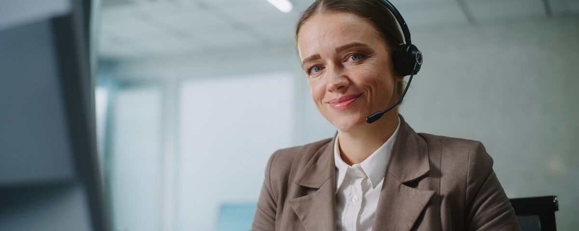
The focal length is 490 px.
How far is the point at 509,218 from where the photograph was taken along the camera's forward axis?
31.4 inches

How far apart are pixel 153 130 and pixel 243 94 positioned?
48.5 inches

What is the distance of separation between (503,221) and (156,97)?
546cm

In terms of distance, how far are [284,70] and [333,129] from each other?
0.88 meters

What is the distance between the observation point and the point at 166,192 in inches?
221

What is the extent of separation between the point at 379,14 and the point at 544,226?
0.59 metres

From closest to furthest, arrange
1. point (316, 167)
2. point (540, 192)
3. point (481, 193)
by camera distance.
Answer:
point (481, 193)
point (316, 167)
point (540, 192)

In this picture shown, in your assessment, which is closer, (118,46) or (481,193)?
(481,193)

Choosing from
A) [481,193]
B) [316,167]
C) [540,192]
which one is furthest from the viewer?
[540,192]

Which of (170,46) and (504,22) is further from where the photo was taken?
(170,46)

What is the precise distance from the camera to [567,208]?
153 inches

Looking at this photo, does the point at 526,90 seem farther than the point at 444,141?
Yes

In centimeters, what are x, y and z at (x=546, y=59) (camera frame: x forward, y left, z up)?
(417, -219, 48)

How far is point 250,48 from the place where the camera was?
537cm

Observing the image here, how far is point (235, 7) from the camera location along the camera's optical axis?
4.06 metres

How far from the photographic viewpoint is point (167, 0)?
12.9ft

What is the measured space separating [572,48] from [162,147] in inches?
168

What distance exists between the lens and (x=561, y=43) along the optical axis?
415 cm

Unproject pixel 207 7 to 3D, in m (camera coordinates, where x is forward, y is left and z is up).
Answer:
(4.06, 0.68, 0.90)

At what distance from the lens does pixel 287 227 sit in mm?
933

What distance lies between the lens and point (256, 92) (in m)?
5.38

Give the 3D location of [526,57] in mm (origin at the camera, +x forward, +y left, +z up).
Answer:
(4242, -2055, 501)

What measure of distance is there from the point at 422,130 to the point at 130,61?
11.7 ft
